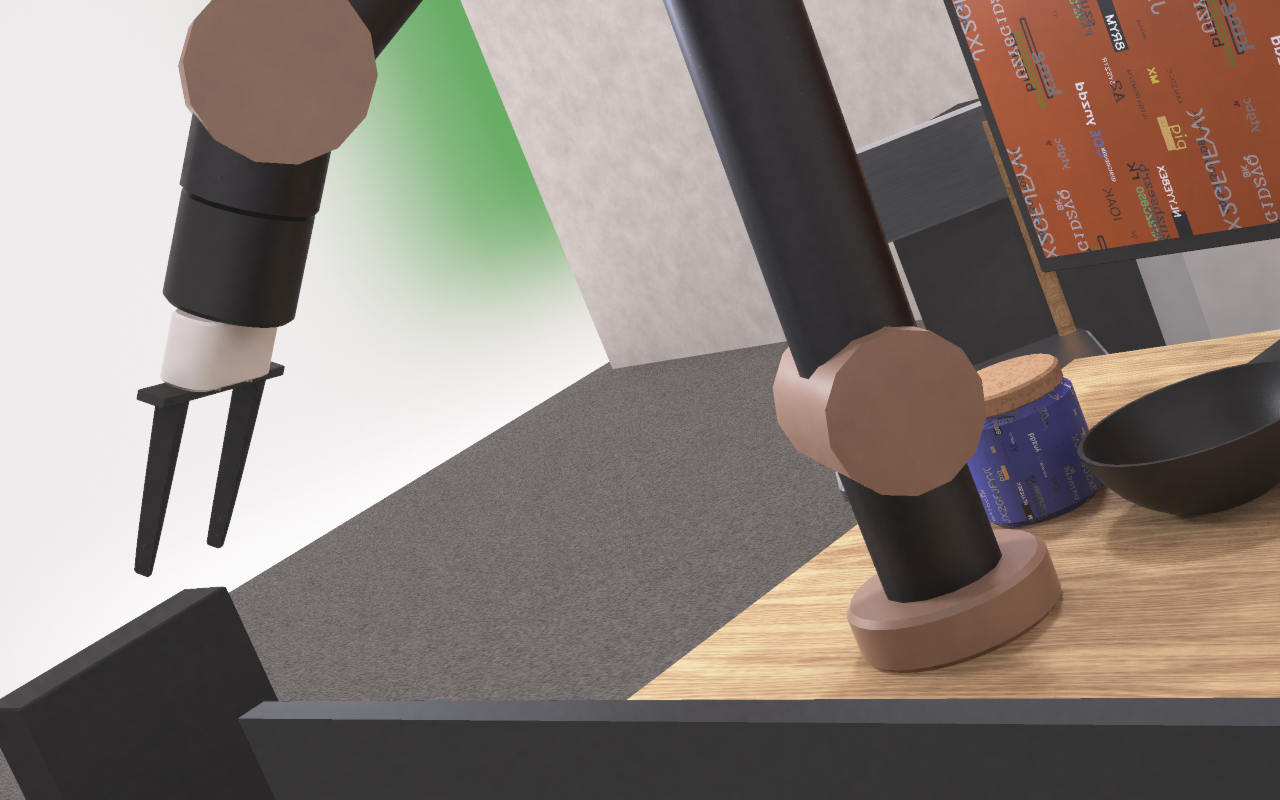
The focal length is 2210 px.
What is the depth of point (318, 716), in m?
1.22
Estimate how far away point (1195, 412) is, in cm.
145.1
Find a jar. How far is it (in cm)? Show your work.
Pixel: (1030, 444)
Endpoints: (997, 363), (1054, 517)
Apparent size = √((1054 - 997)² + (517 - 363)²) = 164 px
True size ≈ 11.4 cm
Distance = focal length · true size / apparent size = 2210 · 11.4 / 164 = 153.6 cm
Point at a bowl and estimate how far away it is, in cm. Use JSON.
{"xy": [1190, 430], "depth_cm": 144.8}
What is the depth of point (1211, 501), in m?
1.34
